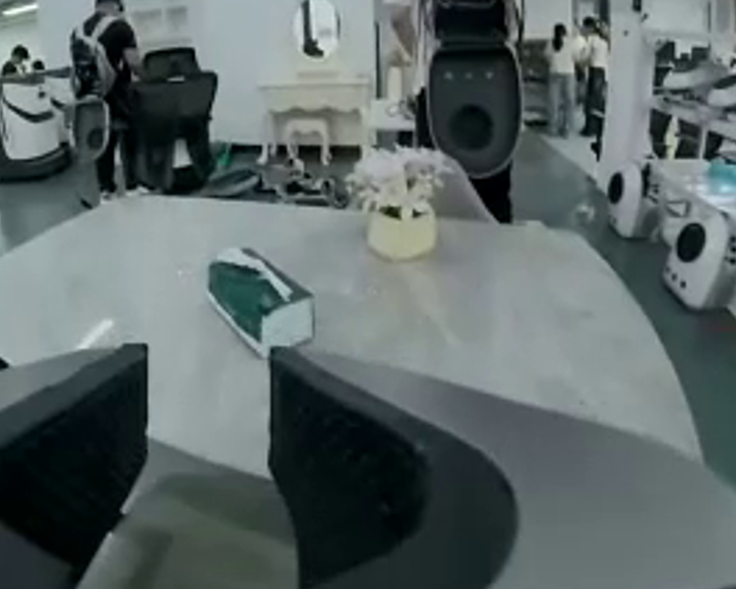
Does the camera see the spot at pixel x=511, y=235 from a shorter distance than the spot at pixel x=6, y=297?
No

How much further from the camera does the spot at pixel x=405, y=207 appear to be than the spot at pixel x=291, y=344 in millimeters?
137

Which is more close to camera, the spot at pixel x=185, y=400 or the spot at pixel x=447, y=4?
spot at pixel x=185, y=400

What's the range from the camera to the spot at pixel x=163, y=185 in millimeters?
2061

The spot at pixel x=511, y=235 to the spot at pixel x=163, y=185, how far in millimeters?
1858

